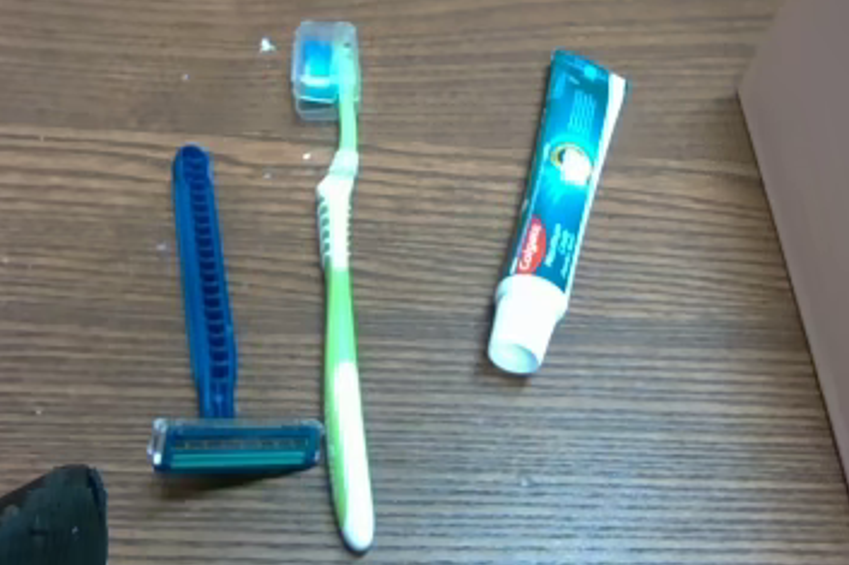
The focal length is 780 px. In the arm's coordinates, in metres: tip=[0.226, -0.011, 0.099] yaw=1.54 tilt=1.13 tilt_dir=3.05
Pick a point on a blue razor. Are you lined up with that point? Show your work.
Blue razor: at (210, 325)
Spot straight below the gripper: below the image
Offset right in the image ≈ -0.066 m
Offset up in the image ≈ 0.082 m
Image right, in the arm's axes = (cos(yaw), sin(yaw)) = (cos(1.54), sin(1.54)) = (0.031, 1.000)
Image up, in the arm's axes = (-sin(yaw), cos(yaw)) = (-1.000, 0.031)
Move = offset right × image right + offset up × image up = -0.066 × (0.031, 1.000) + 0.082 × (-1.000, 0.031) = (-0.084, -0.063) m
Target = tip + move = (0.226, -0.011) + (-0.084, -0.063) = (0.142, -0.074) m
Length of the move = √((-0.084)² + (-0.063)²) = 0.105 m
Lined up (within 0.02 m)? 0.105 ≥ 0.02, so no
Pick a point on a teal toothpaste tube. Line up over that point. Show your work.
Teal toothpaste tube: at (559, 205)
Spot straight below the gripper: below the image
Offset right in the image ≈ 0.033 m
Offset up in the image ≈ 0.130 m
Image right, in the arm's axes = (cos(yaw), sin(yaw)) = (cos(1.54), sin(1.54)) = (0.031, 1.000)
Image up, in the arm's axes = (-sin(yaw), cos(yaw)) = (-1.000, 0.031)
Move = offset right × image right + offset up × image up = 0.033 × (0.031, 1.000) + 0.130 × (-1.000, 0.031) = (-0.129, 0.037) m
Target = tip + move = (0.226, -0.011) + (-0.129, 0.037) = (0.097, 0.026) m
Length of the move = √((-0.129)² + 0.037²) = 0.134 m
Lined up before the move (within 0.02 m)? 0.134 ≥ 0.02, so no
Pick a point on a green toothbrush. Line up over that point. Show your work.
Green toothbrush: at (342, 325)
Spot straight below the gripper: below the image
Offset right in the image ≈ -0.030 m
Offset up in the image ≈ 0.087 m
Image right, in the arm's axes = (cos(yaw), sin(yaw)) = (cos(1.54), sin(1.54)) = (0.031, 1.000)
Image up, in the arm's axes = (-sin(yaw), cos(yaw)) = (-1.000, 0.031)
Move = offset right × image right + offset up × image up = -0.030 × (0.031, 1.000) + 0.087 × (-1.000, 0.031) = (-0.088, -0.027) m
Target = tip + move = (0.226, -0.011) + (-0.088, -0.027) = (0.138, -0.038) m
Length of the move = √((-0.088)² + (-0.027)²) = 0.092 m
Lined up before the move (within 0.02 m)? 0.092 ≥ 0.02, so no
